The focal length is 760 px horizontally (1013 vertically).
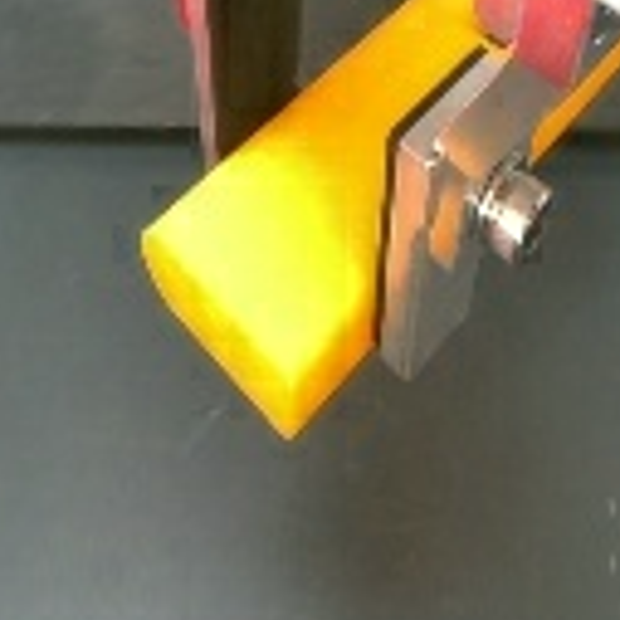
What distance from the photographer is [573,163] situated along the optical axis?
0.948 feet

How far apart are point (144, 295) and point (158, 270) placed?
0.396 feet

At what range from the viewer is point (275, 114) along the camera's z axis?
15.3cm

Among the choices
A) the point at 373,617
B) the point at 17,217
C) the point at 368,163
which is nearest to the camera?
the point at 368,163

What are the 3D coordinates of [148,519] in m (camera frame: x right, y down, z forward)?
(-0.048, 0.047, 0.221)

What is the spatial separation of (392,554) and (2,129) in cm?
19.0

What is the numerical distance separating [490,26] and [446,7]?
13 millimetres

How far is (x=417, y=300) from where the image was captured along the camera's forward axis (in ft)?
0.39

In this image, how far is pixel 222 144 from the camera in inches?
5.81

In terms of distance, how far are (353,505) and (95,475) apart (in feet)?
0.26

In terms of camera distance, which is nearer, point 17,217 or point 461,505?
point 461,505

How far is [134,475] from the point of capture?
22.8 cm

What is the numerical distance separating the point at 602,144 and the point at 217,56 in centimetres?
20.2

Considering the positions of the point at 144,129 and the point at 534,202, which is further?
the point at 144,129

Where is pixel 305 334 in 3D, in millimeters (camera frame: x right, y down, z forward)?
(-1, 3, 124)

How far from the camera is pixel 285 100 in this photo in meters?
0.15

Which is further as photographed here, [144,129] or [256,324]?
[144,129]

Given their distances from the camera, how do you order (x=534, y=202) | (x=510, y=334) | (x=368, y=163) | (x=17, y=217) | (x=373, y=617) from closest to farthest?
(x=534, y=202)
(x=368, y=163)
(x=373, y=617)
(x=510, y=334)
(x=17, y=217)

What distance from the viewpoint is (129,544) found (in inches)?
8.58

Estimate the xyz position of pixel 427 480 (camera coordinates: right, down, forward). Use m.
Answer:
(0.035, 0.039, 0.228)

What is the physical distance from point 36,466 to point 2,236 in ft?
0.25

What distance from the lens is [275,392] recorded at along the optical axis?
12.5 centimetres

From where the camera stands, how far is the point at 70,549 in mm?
217
